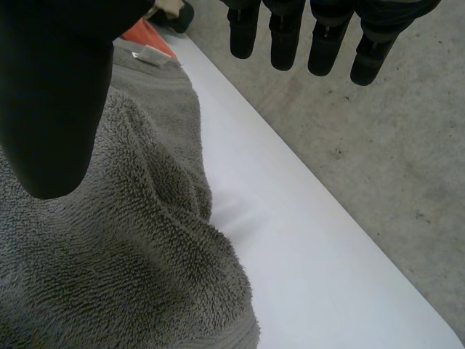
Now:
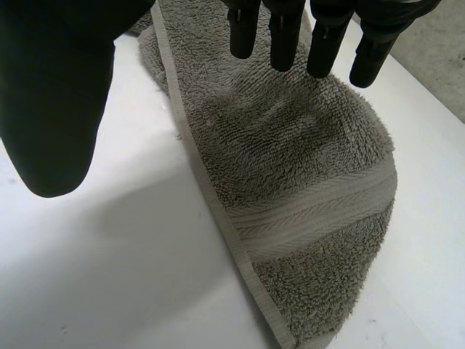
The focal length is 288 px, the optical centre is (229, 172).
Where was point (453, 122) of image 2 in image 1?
[334, 207]
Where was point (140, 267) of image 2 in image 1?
out of view
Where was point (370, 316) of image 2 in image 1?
out of view
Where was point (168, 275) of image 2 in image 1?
out of view
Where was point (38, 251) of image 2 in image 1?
out of view
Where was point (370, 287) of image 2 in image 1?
out of view
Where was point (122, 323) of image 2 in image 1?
out of view
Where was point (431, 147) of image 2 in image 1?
[314, 242]
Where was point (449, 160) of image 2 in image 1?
[329, 253]
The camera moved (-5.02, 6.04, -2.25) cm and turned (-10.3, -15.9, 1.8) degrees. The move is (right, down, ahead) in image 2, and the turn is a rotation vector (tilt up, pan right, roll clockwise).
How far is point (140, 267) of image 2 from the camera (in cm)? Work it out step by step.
Match in image 1: out of view, so can't triangulate
Depth ≈ 14.5 cm
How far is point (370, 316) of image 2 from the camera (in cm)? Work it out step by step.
Match in image 1: out of view, so can't triangulate
Depth ≈ 19.1 cm
